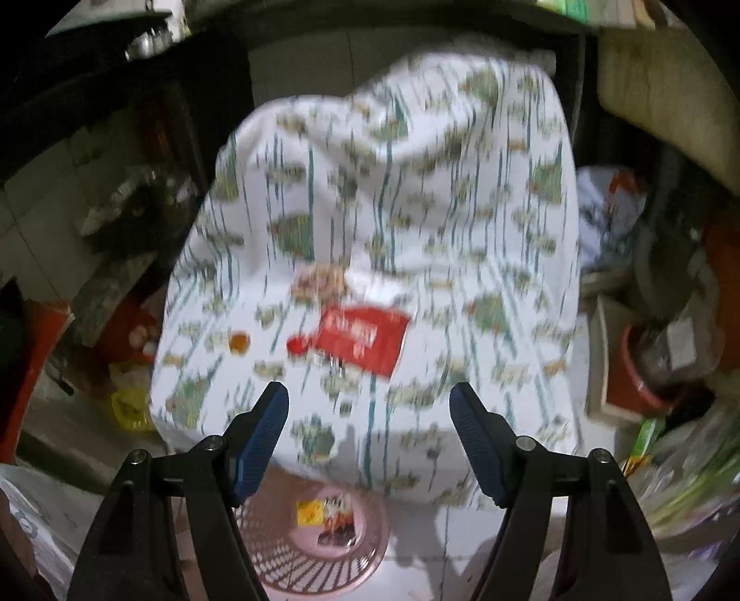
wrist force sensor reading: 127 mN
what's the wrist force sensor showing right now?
127 mN
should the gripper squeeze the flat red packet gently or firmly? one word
gently
Which sits further from the lens, the point at (145, 256) or the red cap at (299, 345)?
point at (145, 256)
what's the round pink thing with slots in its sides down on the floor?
a plastic basket
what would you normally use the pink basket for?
holding or carrying things
